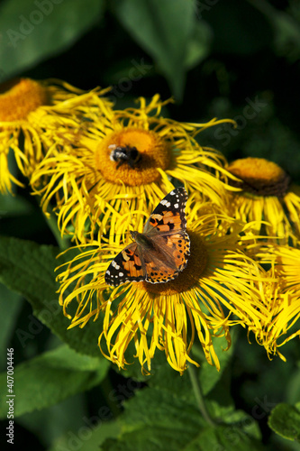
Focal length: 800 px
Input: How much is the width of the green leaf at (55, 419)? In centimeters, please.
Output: 4.2 cm
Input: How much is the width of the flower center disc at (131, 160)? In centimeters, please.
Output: 3.9 cm
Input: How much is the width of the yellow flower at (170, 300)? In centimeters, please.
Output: 9.4 cm
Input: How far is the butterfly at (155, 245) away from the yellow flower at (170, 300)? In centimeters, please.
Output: 2.7 cm
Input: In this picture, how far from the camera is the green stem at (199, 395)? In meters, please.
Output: 0.401 m
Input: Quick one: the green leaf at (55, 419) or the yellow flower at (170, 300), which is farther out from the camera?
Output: The green leaf
